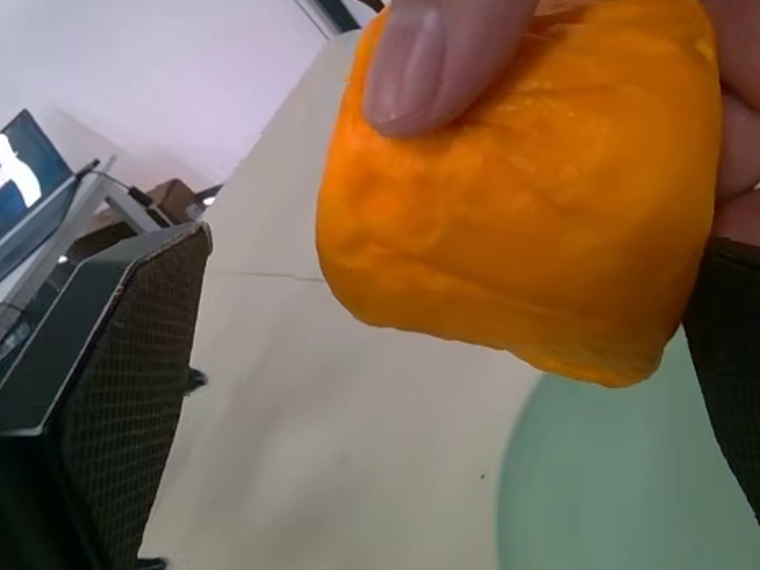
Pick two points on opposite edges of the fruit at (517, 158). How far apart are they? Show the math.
True size ≈ 5.2 cm
Endpoints: (340, 114), (713, 207)
Size in the image = √((713 - 340)² + (207 - 114)²) = 384 px
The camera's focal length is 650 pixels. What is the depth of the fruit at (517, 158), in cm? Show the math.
Depth = focal length · true size / size in the image = 650 · 5.2 / 384 = 8.8 cm
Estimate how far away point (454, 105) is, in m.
0.08
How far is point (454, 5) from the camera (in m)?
0.08
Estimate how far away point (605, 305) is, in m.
0.09
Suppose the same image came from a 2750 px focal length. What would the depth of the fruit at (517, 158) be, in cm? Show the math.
Depth = focal length · true size / size in the image = 2750 · 5.2 / 384 = 37.2 cm
